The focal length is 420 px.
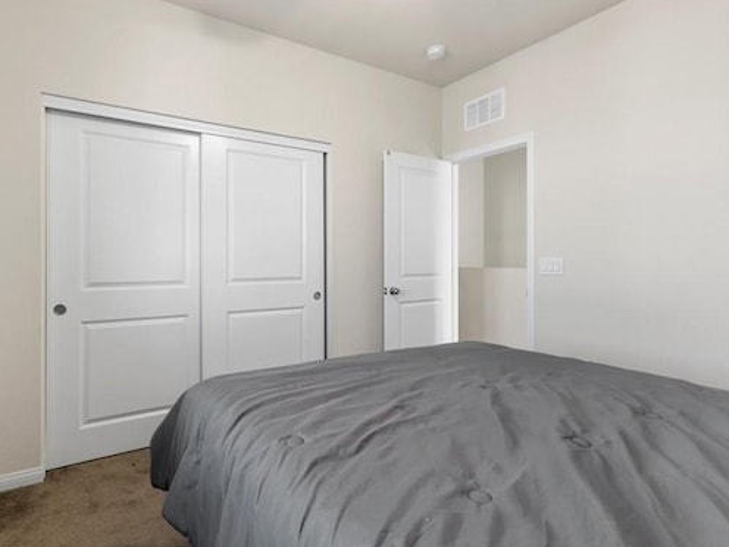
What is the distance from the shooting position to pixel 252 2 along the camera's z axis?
2595 millimetres

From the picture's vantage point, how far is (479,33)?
9.90ft

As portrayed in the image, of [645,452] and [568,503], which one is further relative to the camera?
[645,452]

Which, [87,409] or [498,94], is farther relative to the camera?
[498,94]

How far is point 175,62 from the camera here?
2.61 m

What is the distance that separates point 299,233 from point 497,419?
2300 mm

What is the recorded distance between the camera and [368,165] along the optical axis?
11.5ft

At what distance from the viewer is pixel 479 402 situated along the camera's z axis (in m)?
1.29

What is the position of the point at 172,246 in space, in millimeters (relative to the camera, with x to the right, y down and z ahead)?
(-1235, -173, 2637)

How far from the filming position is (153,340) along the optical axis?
101 inches

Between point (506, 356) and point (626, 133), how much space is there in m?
1.74

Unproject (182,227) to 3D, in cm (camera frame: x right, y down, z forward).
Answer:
(-119, -30, 268)

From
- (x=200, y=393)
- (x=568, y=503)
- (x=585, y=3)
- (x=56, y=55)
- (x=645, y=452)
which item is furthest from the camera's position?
(x=585, y=3)

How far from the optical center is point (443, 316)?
378cm

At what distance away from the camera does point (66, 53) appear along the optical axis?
89.0 inches

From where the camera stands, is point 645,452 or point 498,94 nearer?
point 645,452

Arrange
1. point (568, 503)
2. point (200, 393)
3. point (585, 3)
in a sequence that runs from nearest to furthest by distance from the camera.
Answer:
point (568, 503)
point (200, 393)
point (585, 3)

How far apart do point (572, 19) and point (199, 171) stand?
2.65m

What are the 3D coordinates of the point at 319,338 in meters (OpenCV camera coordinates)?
(-0.36, 0.51, 3.25)

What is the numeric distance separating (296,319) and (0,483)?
1886 millimetres

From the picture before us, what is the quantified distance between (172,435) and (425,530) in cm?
115

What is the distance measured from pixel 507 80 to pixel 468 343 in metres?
2.22

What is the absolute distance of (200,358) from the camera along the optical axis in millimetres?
2739
